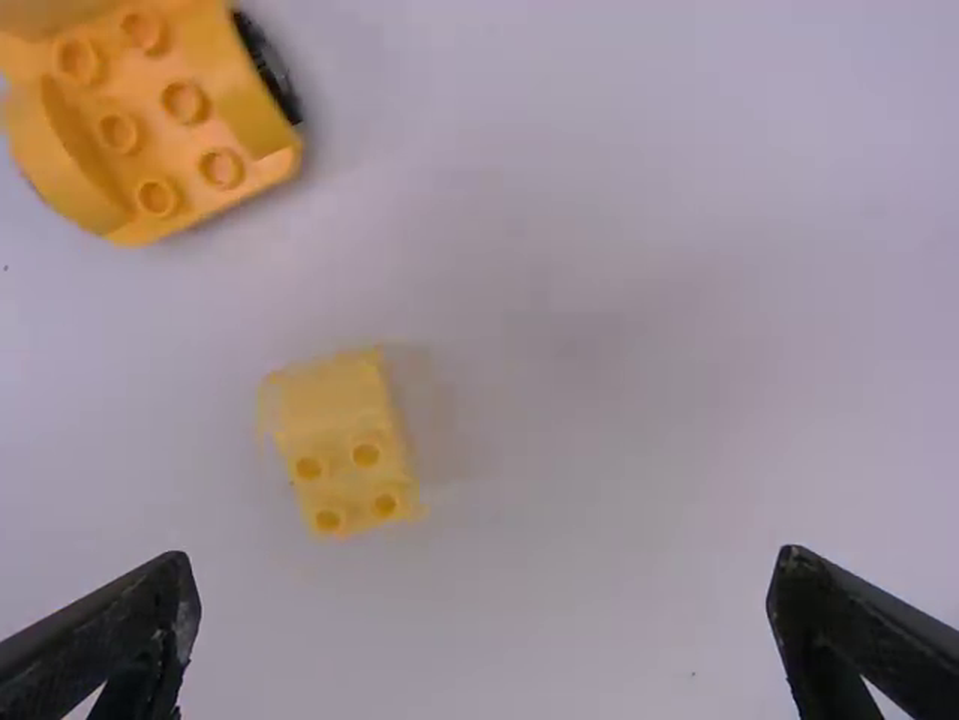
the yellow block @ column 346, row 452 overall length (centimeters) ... 5.0
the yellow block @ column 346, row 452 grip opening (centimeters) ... 3.3
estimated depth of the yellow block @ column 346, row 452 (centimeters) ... 16.0
